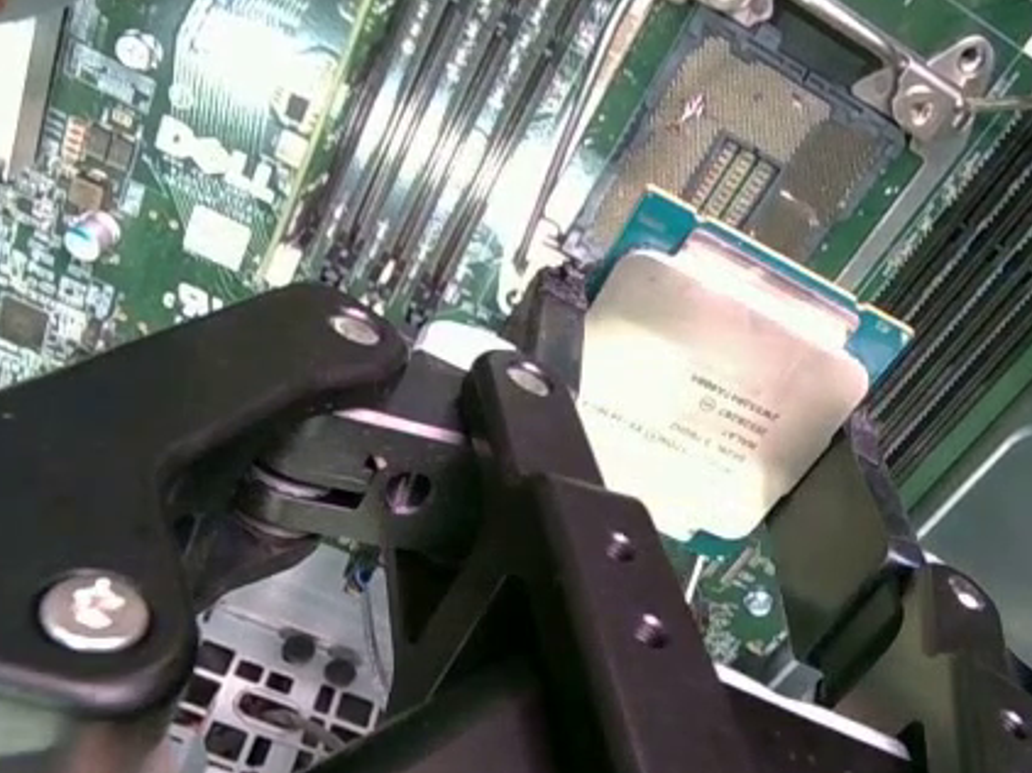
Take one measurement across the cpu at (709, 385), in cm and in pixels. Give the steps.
Real size ≈ 4.3 cm
Edges: (585, 314), (820, 449)
Apparent size = √((820 - 585)² + (449 - 314)²) = 271 px
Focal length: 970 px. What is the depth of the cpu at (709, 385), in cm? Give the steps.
Distance from the camera = focal length × real size / apparent size = 970 × 4.3 / 271 = 15.4 cm
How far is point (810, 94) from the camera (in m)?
0.197
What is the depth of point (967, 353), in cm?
22.7
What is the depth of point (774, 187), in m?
0.208
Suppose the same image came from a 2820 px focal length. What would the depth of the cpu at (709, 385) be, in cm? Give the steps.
Distance from the camera = focal length × real size / apparent size = 2820 × 4.3 / 271 = 44.7 cm
